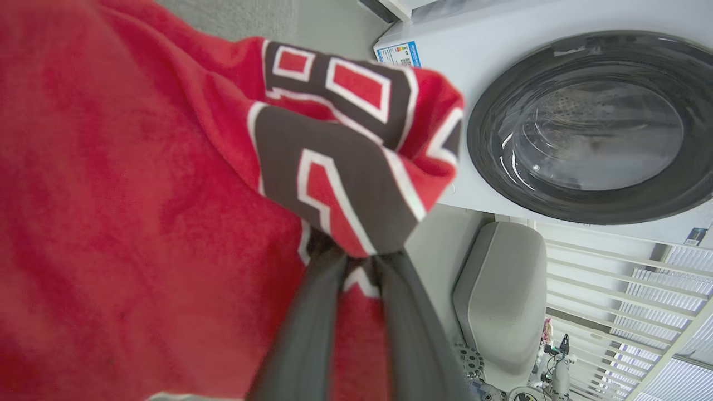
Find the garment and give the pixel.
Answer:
[139,183]

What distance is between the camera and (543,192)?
0.658 metres

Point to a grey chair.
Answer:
[501, 289]

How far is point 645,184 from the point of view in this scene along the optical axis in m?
0.523

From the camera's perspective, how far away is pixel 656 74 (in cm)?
38.7

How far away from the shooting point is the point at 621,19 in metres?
0.374

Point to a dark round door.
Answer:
(585,123)
